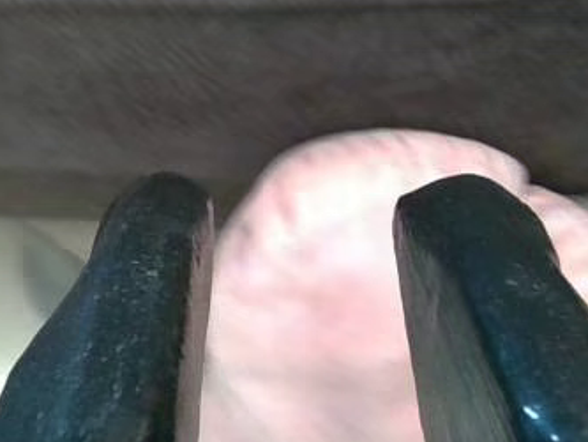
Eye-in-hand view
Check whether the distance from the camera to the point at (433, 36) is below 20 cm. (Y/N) Y
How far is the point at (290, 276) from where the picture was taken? 21 cm
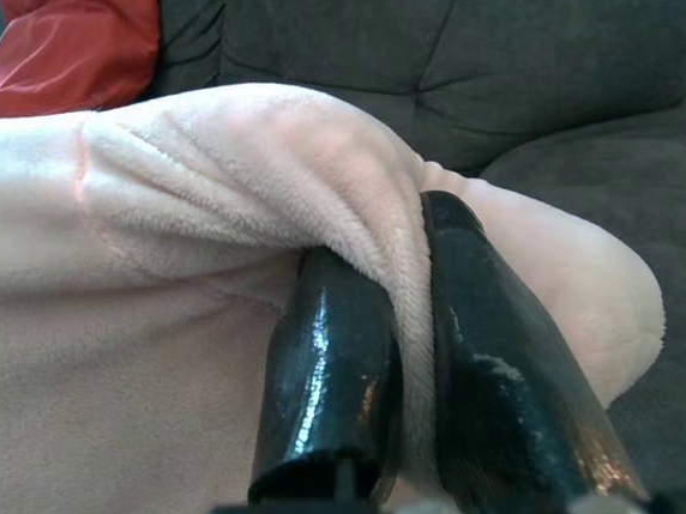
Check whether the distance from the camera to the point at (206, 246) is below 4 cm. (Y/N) N
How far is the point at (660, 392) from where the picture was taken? 30 cm
